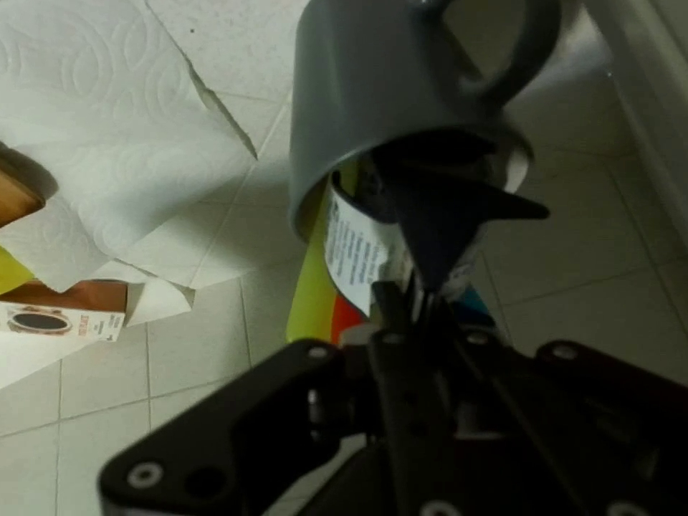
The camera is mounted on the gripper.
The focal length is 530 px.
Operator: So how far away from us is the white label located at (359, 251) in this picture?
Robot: About 177mm
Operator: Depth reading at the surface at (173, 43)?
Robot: About 234mm
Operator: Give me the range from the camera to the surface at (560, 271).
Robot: About 407mm
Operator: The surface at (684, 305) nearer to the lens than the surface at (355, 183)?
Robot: No
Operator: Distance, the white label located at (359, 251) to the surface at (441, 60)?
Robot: About 69mm
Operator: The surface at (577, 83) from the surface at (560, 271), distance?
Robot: About 142mm
